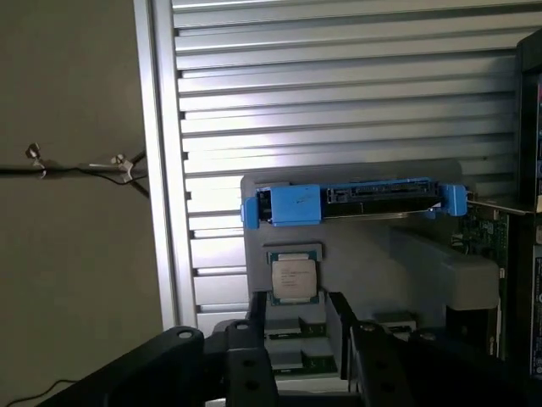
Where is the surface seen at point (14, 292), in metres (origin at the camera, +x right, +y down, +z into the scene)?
(-0.923, 0.305, 1.189)

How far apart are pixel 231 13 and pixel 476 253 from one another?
0.304 metres

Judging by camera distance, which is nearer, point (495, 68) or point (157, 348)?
point (157, 348)

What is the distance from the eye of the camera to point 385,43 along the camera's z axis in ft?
1.019

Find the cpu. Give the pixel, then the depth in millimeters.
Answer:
(294,278), 312 millimeters

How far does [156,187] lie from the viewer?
326 millimetres

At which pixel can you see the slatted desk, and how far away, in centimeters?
(339, 102), 31.8 centimeters

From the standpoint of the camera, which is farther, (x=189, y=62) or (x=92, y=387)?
(x=189, y=62)

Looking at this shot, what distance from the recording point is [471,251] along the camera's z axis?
276 mm

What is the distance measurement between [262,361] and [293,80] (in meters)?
0.281

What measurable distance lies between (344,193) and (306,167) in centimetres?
15.2

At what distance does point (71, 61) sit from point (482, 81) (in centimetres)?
123.1

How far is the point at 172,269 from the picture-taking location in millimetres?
337

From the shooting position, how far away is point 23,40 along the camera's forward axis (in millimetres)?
1106

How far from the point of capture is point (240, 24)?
312 mm

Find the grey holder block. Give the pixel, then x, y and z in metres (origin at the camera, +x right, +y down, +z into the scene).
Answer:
(381,255), at (0.108, 0.047, 0.324)

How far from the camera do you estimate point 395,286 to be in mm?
326

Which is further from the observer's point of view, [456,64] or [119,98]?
[119,98]

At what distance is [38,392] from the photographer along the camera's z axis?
122.1 centimetres

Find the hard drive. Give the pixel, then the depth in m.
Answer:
(356, 203), 0.175 m

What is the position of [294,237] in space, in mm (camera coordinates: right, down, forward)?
(23, 29, 324)
